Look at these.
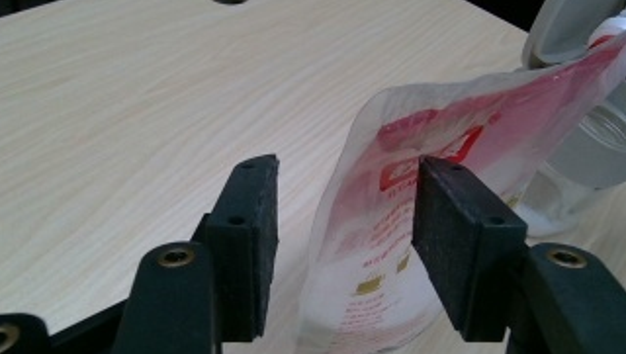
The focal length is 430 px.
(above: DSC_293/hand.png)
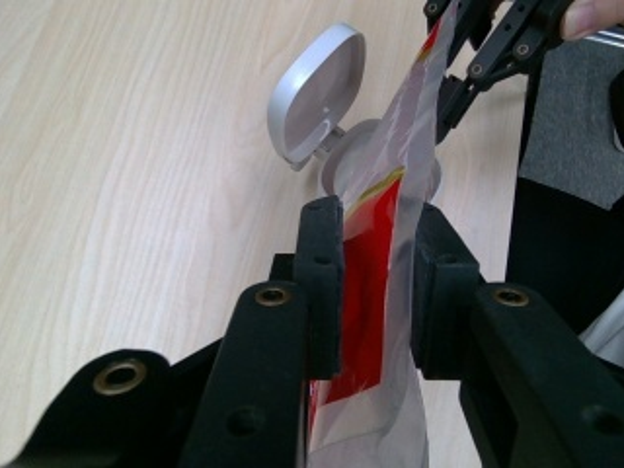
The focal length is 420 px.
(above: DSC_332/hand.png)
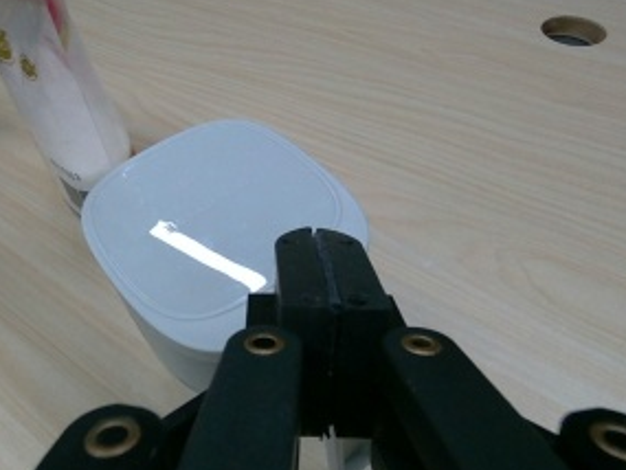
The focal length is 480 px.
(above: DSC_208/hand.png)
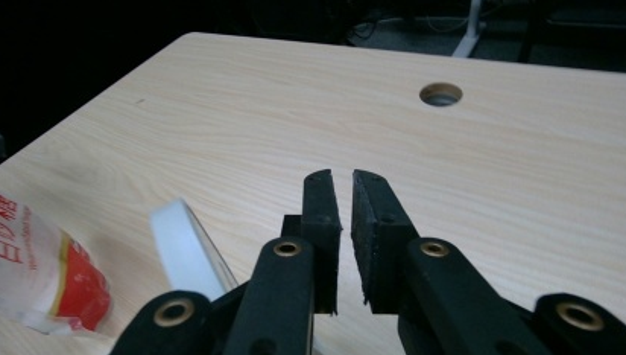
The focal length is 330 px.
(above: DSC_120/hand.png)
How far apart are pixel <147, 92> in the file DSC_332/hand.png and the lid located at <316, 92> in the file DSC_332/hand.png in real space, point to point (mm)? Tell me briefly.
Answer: Approximately 246mm.
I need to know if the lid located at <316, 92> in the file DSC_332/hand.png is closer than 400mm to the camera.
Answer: yes
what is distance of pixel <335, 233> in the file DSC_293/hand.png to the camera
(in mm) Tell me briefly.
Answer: I'd say 146mm.
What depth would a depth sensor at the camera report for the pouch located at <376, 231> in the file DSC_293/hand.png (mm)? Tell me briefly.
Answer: Roughly 151mm from the viewpoint.
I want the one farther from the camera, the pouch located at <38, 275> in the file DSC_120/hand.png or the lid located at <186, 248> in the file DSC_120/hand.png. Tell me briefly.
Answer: The pouch, by depth.
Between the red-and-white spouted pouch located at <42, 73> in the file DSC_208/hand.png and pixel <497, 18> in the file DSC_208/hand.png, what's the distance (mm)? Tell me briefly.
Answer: 388mm or so.
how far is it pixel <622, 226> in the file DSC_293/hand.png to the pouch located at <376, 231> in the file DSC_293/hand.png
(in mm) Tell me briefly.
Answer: roughly 307mm
